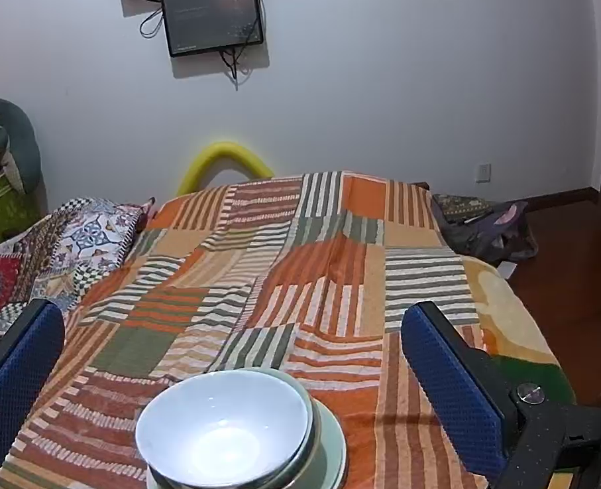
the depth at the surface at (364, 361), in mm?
about 479 millimetres
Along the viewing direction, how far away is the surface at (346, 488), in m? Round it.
about 0.32 metres
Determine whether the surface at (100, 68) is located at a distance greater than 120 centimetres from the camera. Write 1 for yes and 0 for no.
1
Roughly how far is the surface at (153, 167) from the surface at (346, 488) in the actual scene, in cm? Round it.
about 170 centimetres
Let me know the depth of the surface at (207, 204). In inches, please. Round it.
about 42 inches
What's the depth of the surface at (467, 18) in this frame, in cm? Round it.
about 158 centimetres
